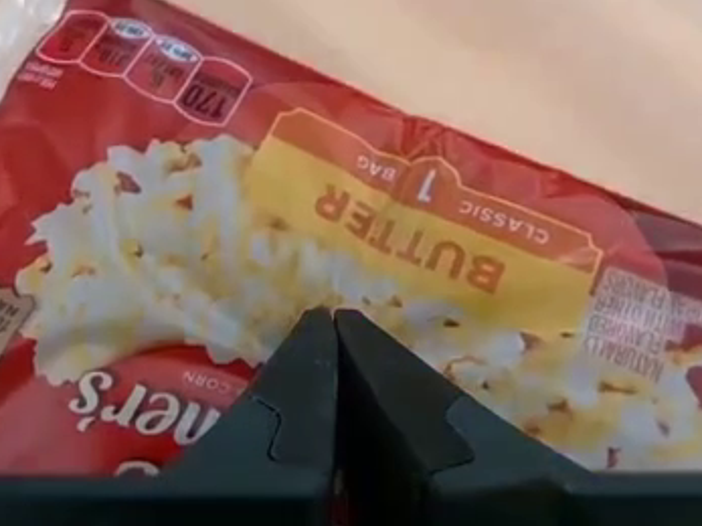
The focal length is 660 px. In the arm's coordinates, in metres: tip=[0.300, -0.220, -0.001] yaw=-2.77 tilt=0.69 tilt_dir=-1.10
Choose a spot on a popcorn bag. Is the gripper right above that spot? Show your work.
Popcorn bag: pixel (340, 278)
Spot straight below the gripper: (339, 335)
Gap right in the picture ≈ 0.001 m
Gap up in the picture ≈ 0.007 m
Picture right, in the arm's axes = (cos(yaw), sin(yaw)) = (cos(-2.77), sin(-2.77)) = (-0.932, -0.363)
Picture up, in the arm's axes = (-sin(yaw), cos(yaw)) = (0.363, -0.932)
Move = gap right × picture right + gap up × picture up = 0.001 × (-0.932, -0.363) + 0.007 × (0.363, -0.932) = (0.002, -0.007) m
Target = tip + move = (0.300, -0.220) + (0.002, -0.007) = (0.302, -0.227) m
Length of the move = √(0.002² + (-0.007)²) = 0.007 m
Lined up (within 0.02 m)? 0.007 < 0.02, so yes
